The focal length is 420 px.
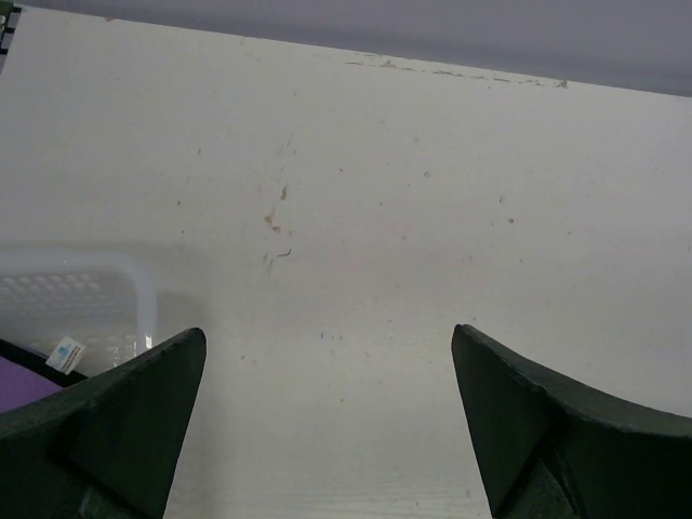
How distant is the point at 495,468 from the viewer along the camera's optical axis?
109 millimetres

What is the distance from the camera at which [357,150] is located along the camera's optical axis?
47.4 centimetres

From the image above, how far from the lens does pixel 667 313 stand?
0.470 m

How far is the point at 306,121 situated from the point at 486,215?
22.8cm

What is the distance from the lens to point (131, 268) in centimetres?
30.5

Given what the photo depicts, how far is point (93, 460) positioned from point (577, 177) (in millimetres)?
549

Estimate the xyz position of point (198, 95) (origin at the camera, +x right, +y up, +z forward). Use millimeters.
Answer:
(-173, 187, 467)

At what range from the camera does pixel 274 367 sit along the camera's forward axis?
15.59 inches

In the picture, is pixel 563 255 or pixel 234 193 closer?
pixel 234 193

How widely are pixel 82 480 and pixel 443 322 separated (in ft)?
1.251

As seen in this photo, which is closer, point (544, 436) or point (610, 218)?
point (544, 436)

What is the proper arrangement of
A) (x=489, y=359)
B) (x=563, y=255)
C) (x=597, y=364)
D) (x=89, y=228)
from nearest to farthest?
(x=489, y=359), (x=89, y=228), (x=597, y=364), (x=563, y=255)

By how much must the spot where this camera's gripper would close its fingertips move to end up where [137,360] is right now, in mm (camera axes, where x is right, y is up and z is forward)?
(-48, -1, -39)

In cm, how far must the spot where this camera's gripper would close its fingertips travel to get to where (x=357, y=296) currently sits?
27.8

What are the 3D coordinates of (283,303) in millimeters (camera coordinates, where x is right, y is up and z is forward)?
(-68, -39, 414)

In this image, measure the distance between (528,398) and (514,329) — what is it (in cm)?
37.6

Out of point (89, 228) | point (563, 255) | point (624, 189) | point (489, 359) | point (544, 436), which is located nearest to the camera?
point (544, 436)

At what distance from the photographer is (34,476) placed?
2.62 inches

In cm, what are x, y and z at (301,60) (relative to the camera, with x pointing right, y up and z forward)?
(-6.2, 24.2, 49.9)

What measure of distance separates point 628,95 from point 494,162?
23.2 centimetres

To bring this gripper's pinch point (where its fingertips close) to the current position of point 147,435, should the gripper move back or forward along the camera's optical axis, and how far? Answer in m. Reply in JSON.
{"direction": "back", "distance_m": 0.044}

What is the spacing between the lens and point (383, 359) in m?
0.412

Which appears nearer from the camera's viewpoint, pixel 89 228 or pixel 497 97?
pixel 89 228

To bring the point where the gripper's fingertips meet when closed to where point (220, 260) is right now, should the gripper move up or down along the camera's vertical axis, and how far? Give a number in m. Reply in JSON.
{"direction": "up", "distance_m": 0.027}

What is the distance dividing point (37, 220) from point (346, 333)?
0.321 meters

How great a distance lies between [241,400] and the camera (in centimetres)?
38.4

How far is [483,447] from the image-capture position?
0.117m
